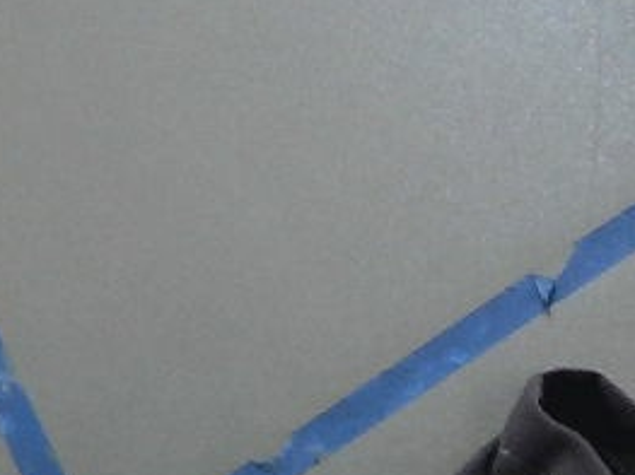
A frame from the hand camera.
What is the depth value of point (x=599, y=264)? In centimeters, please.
25.0cm
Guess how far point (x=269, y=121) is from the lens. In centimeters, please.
29.9cm
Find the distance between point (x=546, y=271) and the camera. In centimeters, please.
25.4cm
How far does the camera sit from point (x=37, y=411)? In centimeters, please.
28.9cm
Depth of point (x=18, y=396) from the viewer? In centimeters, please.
29.3cm
